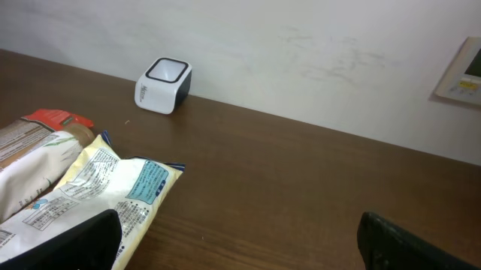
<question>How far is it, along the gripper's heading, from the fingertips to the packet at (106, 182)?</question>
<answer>Close to 6.4 in.</answer>
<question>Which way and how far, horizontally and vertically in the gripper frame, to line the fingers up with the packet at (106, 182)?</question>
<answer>Move the gripper 6.2 in to the left and 3.9 in down.</answer>
